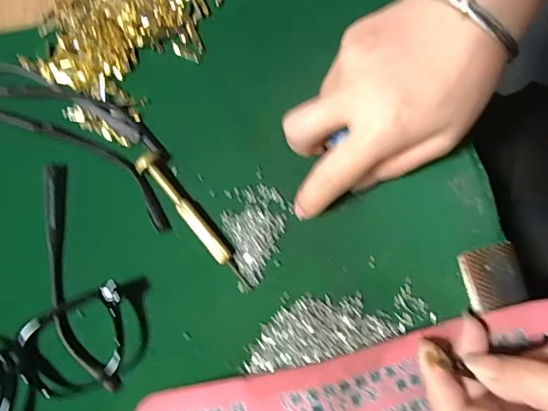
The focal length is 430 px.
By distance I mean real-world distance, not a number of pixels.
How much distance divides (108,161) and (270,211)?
0.335ft

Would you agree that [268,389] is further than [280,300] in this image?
No

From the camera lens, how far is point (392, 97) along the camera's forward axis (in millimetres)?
202

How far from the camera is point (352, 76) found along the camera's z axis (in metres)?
0.207

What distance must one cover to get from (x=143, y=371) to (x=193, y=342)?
30 mm

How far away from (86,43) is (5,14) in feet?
0.228

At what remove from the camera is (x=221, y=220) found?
253 millimetres

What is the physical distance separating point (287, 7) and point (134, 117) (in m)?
0.125

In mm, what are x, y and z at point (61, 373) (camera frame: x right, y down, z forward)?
(-114, 90, 231)

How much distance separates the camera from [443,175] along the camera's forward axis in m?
0.260

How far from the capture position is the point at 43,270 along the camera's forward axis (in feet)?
0.815

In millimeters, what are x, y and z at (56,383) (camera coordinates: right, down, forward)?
(-116, 94, 228)

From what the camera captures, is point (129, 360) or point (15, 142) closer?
point (129, 360)

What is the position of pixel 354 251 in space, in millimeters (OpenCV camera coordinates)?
(46, 27, 252)

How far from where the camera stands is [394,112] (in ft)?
0.662

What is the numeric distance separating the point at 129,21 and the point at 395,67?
0.174 metres

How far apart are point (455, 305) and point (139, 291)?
0.582 ft

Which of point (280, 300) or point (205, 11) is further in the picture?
point (205, 11)

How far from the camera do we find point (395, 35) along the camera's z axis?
20.5 centimetres

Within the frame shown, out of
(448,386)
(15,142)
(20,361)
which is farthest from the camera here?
(15,142)

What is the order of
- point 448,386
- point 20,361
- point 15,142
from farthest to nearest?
point 15,142
point 20,361
point 448,386

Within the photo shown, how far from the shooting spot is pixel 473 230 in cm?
25.5

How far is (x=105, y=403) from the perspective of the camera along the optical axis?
0.229m
